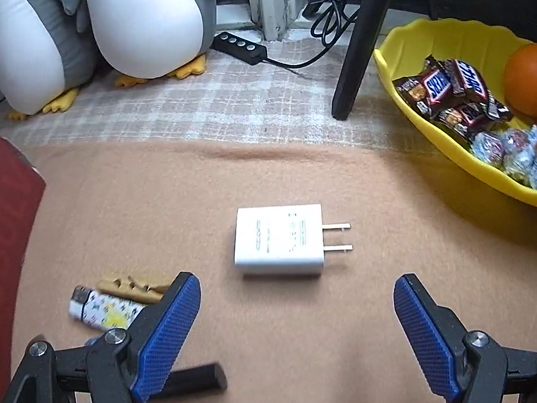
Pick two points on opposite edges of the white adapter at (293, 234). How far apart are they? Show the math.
True size ≈ 3.7 cm
Endpoints: (293, 206), (293, 274)
Size in pixels = 274 − 206 = 68 px
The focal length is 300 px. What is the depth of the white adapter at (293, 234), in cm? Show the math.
Depth = focal length × true size ÷ size in pixels = 300 × 3.7 ÷ 68 = 16.3 cm
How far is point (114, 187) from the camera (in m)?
0.202
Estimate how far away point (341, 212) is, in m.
0.186
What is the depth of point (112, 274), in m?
0.168
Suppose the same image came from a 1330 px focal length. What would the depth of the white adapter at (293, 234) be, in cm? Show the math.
Depth = focal length × true size ÷ size in pixels = 1330 × 3.7 ÷ 68 = 72.4 cm
